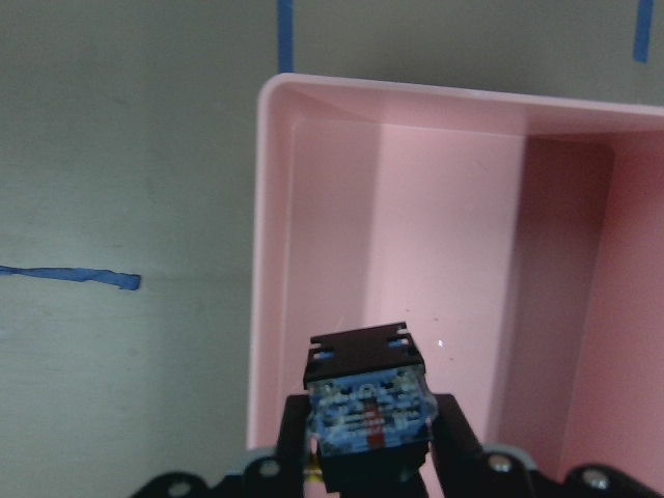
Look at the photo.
How far into the scene is point <201, 385>, counting from the camera (inches)? No need to be exact.
The camera is 14 in from point <201, 385>.
How far is point <559, 248> from where the picture was taken (inches)? No need to be exact.
About 13 in.
What's the range from the camera to point <501, 246> (inches)? No need to be exact.
I'd estimate 13 in.
Report the point-to-point distance between point <501, 246> and point <139, 282>. [inches] No need to be exact.
~10 in
